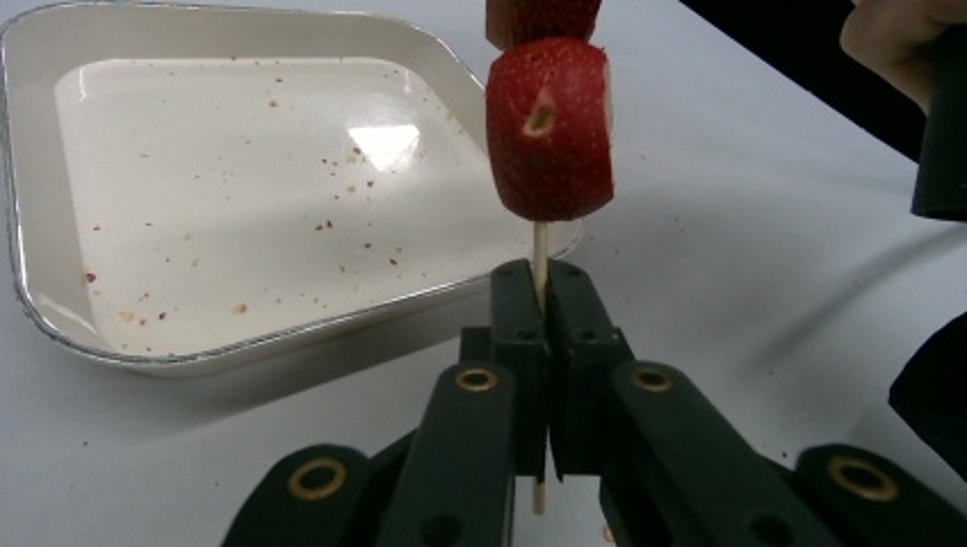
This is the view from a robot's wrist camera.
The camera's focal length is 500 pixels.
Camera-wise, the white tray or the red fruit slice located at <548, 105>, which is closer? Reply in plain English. In the comparison between the white tray and the red fruit slice located at <548, 105>, the closer to the camera is the red fruit slice.
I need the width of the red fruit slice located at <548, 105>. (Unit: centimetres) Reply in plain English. Width-wise, the red fruit slice located at <548, 105> comes in at 2 centimeters.
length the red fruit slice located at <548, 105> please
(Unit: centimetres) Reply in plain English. The overall length of the red fruit slice located at <548, 105> works out to 3 centimeters.
